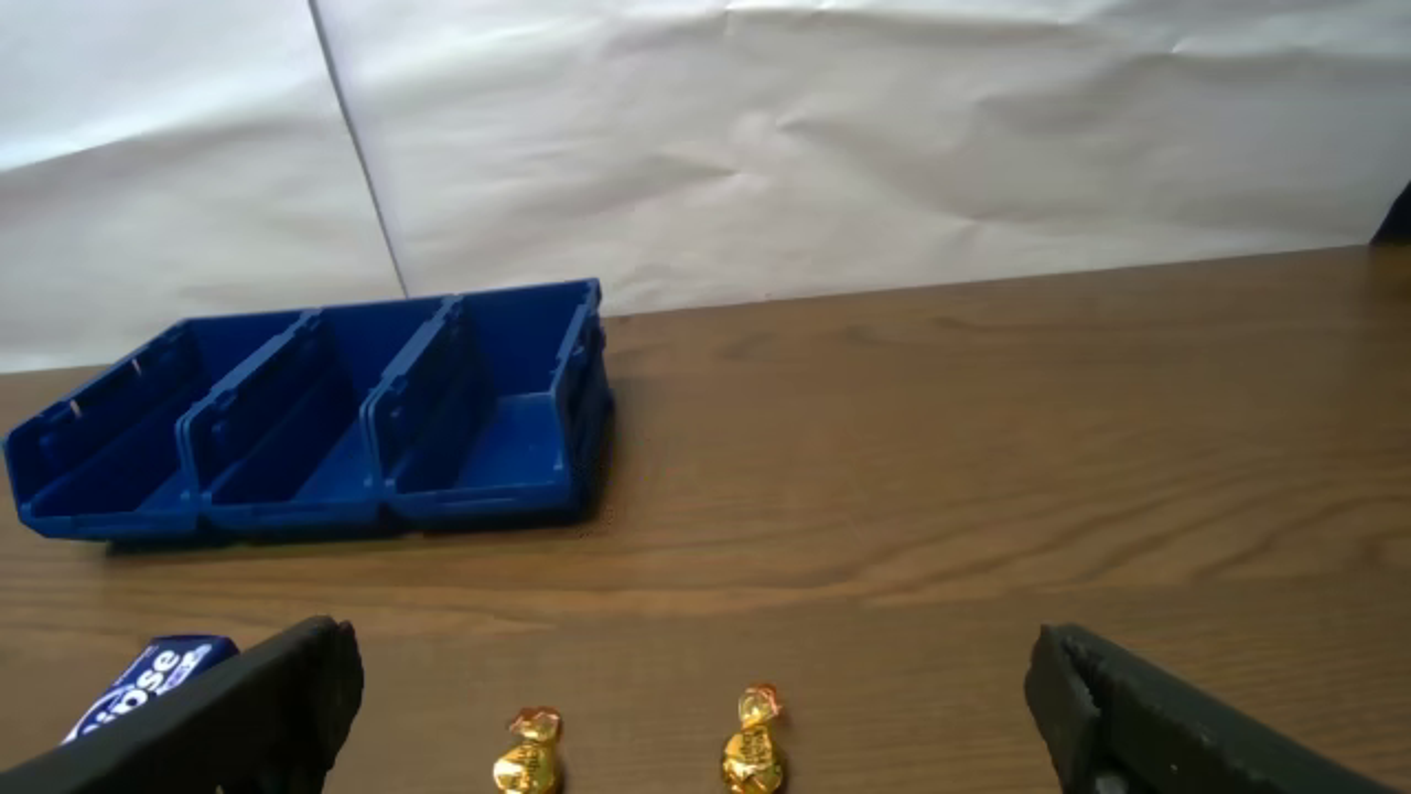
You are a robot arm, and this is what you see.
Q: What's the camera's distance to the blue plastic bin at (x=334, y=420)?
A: 48.4 cm
